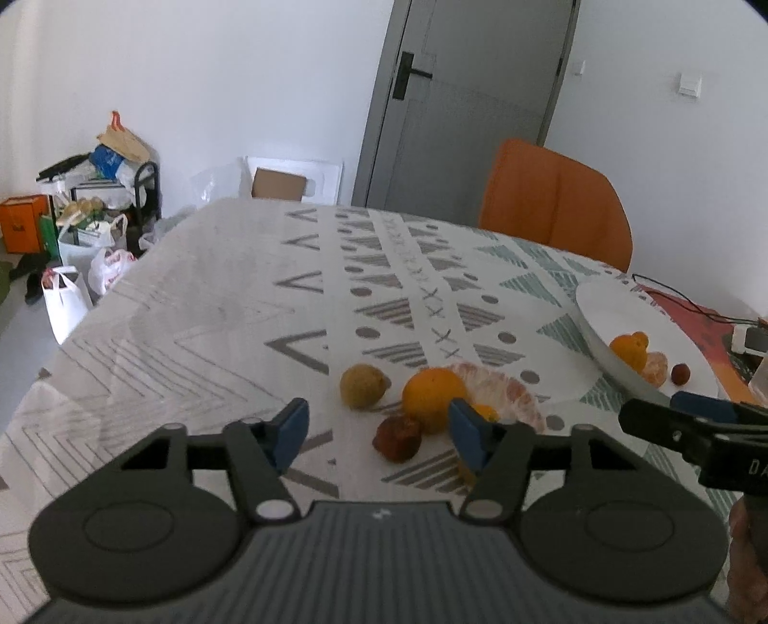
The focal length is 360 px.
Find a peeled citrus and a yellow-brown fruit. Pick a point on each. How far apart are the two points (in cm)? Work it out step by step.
Peeled citrus: at (504, 394), depth ≈ 22.3 cm
Yellow-brown fruit: at (361, 392), depth ≈ 20.3 cm
Offset across the image ≈ 9.3 cm
Depth offset = 22.3 - 20.3 = 2.0 cm
Total distance = sqrt(offset across the image^2 + depth offset^2) = sqrt(9.3^2 + 2.0^2) = 9.5 cm
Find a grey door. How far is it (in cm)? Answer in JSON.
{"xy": [461, 96], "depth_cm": 138.6}
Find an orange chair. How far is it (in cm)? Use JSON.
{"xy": [552, 202], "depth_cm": 77.5}
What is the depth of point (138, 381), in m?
0.18
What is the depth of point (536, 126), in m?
1.49
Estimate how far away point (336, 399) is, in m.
0.21
